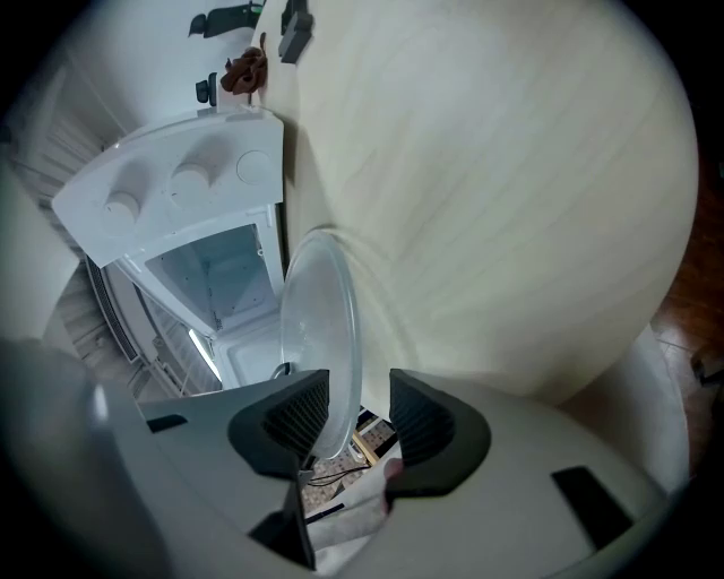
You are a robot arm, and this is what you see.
distant one of the point at column 308, row 176, the point at column 224, row 331	point at column 224, row 331
farthest of the point at column 284, row 143 and the point at column 464, row 224	point at column 284, row 143
the point at column 398, row 347 distance to camera (inches)	5
depth to the point at column 238, row 338 (inches)	15
the point at column 275, row 262 z distance from camera (inches)	12
